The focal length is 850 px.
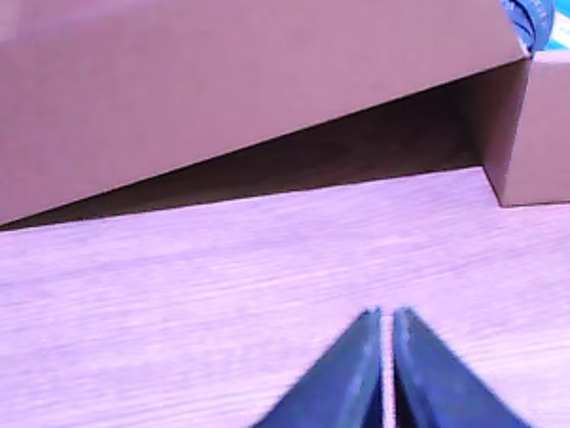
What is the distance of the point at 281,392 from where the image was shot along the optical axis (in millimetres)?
262

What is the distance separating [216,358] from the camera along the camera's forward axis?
0.271 meters

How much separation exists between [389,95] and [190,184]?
90 mm

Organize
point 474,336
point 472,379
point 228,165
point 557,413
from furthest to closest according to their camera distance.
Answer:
point 228,165
point 474,336
point 557,413
point 472,379

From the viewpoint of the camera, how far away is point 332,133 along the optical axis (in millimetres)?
356

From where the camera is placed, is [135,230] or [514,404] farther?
[135,230]

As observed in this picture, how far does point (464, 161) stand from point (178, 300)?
130 mm

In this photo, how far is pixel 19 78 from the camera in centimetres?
27.5

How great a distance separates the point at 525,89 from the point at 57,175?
6.31 inches

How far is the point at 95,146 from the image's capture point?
291 millimetres

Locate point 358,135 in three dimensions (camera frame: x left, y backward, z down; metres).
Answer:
(-0.031, -0.356, -0.033)

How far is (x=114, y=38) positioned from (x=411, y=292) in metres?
0.128

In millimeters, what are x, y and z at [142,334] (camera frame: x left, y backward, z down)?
(44, -279, 38)

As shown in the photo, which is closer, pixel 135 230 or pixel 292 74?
pixel 292 74

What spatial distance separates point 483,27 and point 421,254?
0.084 meters

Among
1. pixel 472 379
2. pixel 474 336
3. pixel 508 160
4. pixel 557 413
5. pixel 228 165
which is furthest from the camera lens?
pixel 228 165

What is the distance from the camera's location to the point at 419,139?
35.4cm

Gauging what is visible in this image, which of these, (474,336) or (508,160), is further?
(508,160)

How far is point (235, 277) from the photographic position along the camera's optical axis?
297 mm

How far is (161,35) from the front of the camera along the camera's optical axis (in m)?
0.269

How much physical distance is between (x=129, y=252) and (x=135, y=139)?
0.138ft

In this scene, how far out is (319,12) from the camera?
0.868ft

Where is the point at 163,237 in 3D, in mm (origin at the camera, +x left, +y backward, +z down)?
(43, -311, 8)
